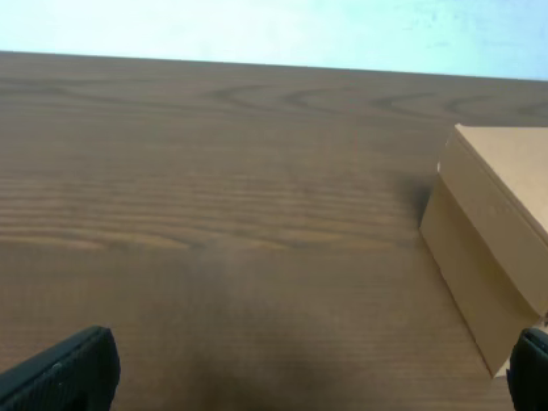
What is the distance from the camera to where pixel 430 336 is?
0.273m

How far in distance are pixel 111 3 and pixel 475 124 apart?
1.562ft

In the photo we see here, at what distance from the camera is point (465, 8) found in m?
0.548

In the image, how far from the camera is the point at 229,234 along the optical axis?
0.339m

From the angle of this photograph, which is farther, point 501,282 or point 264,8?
point 264,8

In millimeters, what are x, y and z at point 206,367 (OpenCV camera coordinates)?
(-39, 95, 255)

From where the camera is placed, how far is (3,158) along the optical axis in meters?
0.405

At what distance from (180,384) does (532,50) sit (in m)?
0.638

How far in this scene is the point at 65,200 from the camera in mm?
364

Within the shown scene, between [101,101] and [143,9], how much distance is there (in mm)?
147

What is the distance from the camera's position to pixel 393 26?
1.855ft

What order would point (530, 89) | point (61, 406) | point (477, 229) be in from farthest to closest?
1. point (530, 89)
2. point (477, 229)
3. point (61, 406)

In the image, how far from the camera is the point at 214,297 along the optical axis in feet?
0.963

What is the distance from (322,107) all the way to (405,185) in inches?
6.48

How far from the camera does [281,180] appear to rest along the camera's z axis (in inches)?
15.60

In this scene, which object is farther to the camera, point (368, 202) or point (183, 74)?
point (183, 74)

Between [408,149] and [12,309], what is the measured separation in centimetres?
37.1

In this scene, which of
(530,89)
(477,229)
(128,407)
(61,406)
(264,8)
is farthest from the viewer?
(530,89)

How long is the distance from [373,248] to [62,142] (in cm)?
31.2

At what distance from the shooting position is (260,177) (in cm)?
39.7

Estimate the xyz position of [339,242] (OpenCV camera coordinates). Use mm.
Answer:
(53, 29, 337)

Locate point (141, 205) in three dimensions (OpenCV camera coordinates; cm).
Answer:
(-10.8, 0.0, 36.1)

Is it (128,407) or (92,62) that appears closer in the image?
(128,407)
